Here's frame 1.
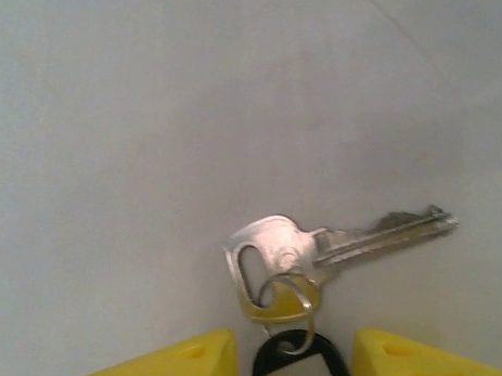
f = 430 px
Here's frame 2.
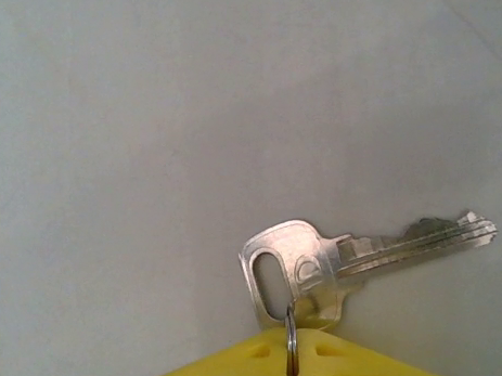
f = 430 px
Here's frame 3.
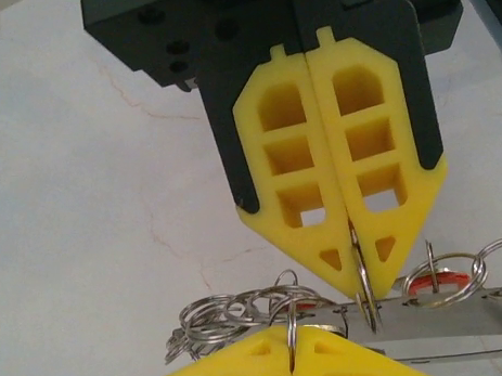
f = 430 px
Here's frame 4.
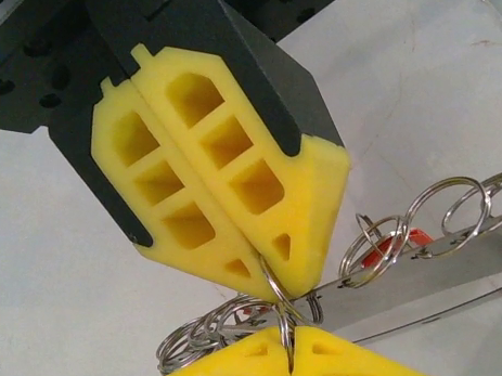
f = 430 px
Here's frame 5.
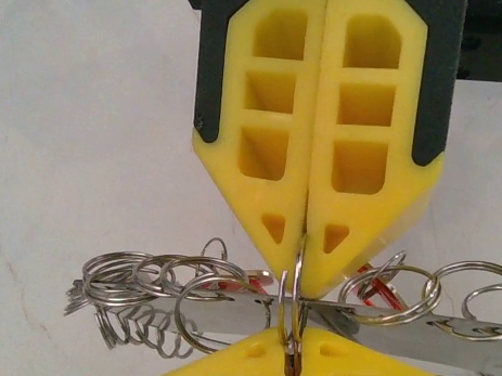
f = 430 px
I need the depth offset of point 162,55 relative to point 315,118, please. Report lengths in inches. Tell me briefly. Just about 12.3 inches.
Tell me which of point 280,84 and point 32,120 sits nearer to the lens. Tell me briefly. Should be point 280,84.
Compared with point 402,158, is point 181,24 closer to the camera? no
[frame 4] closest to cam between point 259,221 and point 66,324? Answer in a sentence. That's point 259,221.
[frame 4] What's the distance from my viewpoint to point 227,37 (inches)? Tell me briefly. 3.4 inches or so.
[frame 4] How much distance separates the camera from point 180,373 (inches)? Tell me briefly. Close to 2.8 inches.
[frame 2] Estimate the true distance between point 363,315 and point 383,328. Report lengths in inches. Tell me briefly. ~0.2 inches
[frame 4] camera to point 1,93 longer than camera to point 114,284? no
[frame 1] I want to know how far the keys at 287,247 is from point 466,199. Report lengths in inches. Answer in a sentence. My estimate is 1.6 inches.
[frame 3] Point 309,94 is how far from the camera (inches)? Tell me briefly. Roughly 3.9 inches from the viewpoint.
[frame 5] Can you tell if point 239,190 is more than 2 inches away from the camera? yes
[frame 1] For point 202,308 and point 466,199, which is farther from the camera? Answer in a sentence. Point 202,308 is the more distant one.
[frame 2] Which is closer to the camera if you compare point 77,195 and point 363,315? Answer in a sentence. Point 363,315 is closer.
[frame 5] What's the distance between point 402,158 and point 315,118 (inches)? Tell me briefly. Estimated: 0.7 inches.
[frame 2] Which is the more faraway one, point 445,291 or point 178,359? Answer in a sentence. Point 178,359 is farther.
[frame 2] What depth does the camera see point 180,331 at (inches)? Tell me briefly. Maybe 4.1 inches.
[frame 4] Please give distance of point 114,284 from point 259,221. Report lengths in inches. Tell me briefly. Best guess: 10.9 inches.
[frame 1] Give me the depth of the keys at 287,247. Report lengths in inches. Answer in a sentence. I'd say 3.9 inches.
